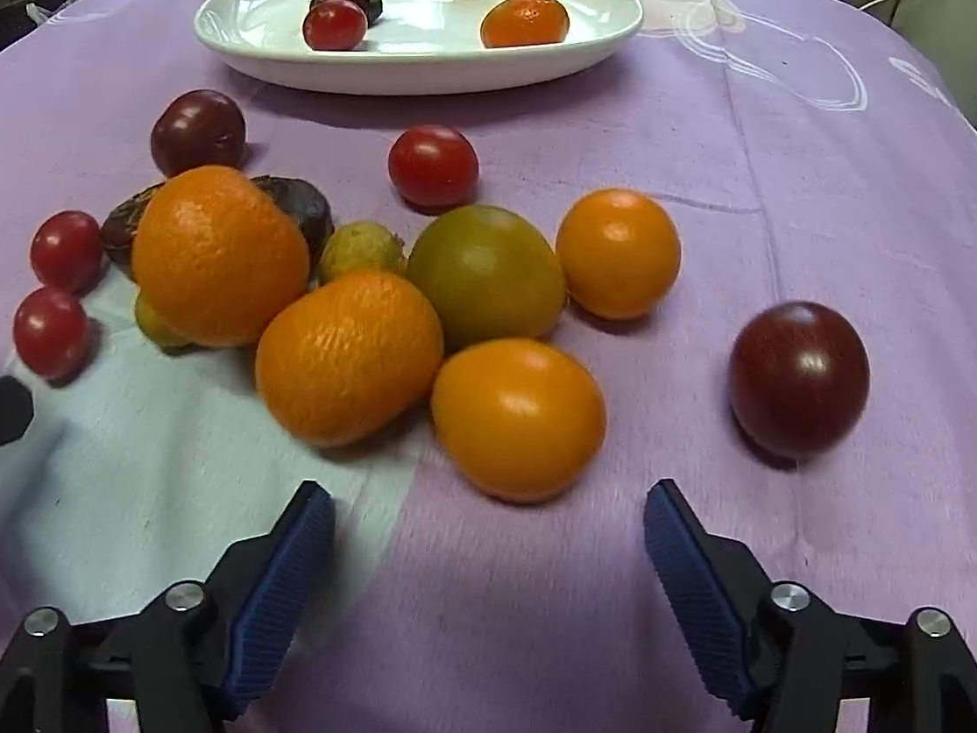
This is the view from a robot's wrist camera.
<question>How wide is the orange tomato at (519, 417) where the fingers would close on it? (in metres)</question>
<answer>0.038 metres</answer>
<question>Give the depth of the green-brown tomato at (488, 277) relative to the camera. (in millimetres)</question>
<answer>129 millimetres</answer>
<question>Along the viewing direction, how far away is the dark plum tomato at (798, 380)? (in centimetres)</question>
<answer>11.7 centimetres</answer>
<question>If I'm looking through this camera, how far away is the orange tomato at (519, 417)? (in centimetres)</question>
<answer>10.9 centimetres</answer>
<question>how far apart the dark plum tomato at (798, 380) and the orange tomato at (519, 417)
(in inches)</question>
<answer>2.8 inches</answer>
